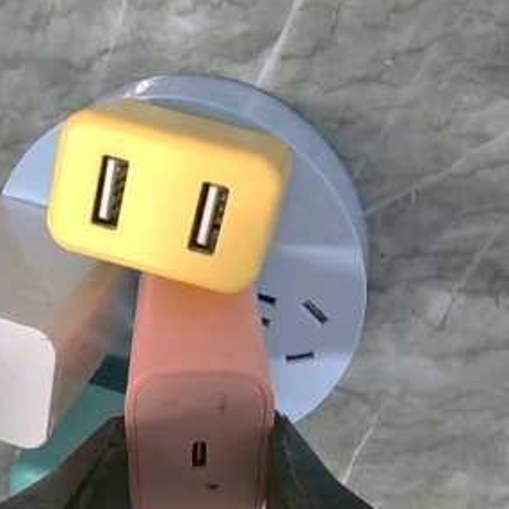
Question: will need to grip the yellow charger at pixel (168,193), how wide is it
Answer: 0.040 m

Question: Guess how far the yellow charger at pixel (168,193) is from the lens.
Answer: 0.121 m

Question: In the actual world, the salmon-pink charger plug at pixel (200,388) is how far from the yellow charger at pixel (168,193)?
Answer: 0.035 m

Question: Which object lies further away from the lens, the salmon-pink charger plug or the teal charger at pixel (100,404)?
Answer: the teal charger

